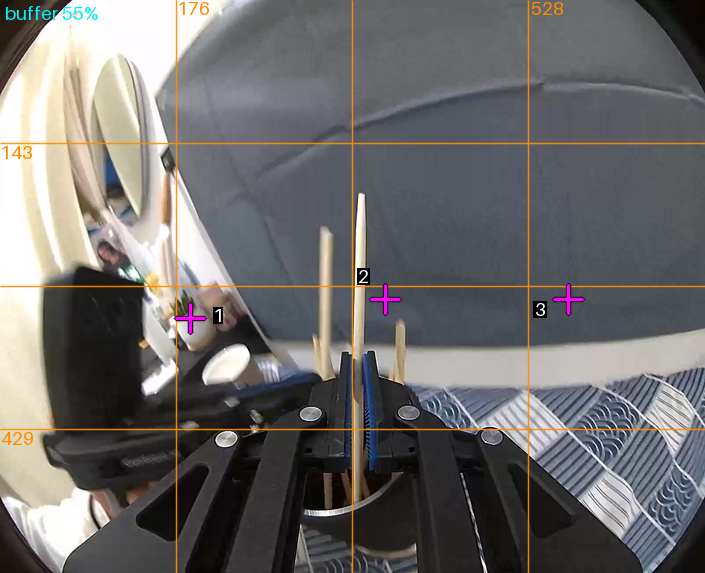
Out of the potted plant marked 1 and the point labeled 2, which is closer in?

the point labeled 2

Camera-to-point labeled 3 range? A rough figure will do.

24 centimetres

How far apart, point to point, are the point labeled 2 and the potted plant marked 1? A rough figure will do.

40 centimetres

